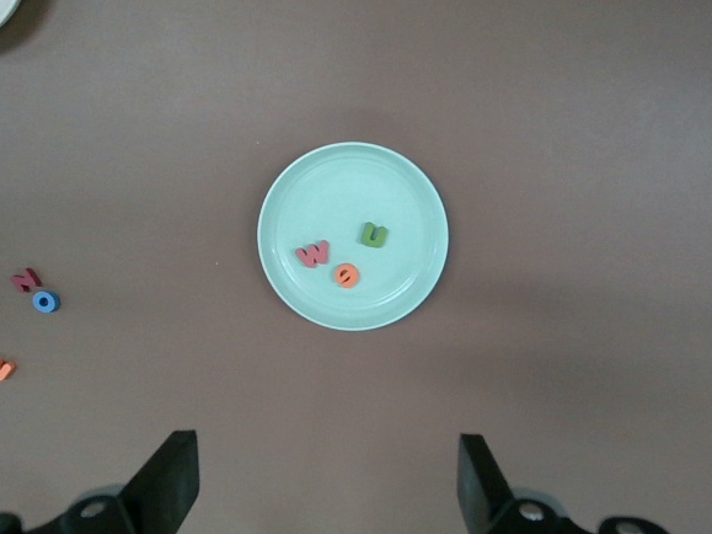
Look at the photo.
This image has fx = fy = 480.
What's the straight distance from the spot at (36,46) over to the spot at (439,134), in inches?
Approx. 16.6 inches.
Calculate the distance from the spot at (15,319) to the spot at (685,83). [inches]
Approx. 30.6 inches.
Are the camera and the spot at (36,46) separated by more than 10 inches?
Yes.
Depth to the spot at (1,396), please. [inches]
Approx. 22.8 inches.
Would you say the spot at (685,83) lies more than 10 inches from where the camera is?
Yes.
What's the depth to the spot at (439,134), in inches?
Approx. 19.5 inches.
